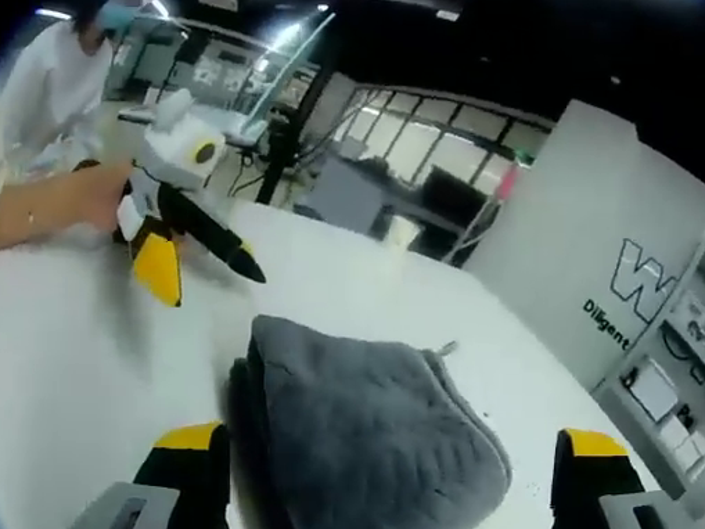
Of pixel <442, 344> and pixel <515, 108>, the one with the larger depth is pixel <515, 108>.
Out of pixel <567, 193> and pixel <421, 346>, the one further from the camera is pixel <567, 193>.
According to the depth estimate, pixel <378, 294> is 48.0 cm from the camera.
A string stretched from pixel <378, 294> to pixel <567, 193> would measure 251.9 cm.
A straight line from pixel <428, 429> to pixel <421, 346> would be 23.3 cm long.
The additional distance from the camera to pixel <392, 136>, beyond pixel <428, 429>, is 483.2 cm.
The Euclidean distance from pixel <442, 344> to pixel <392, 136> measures 523.3 cm.
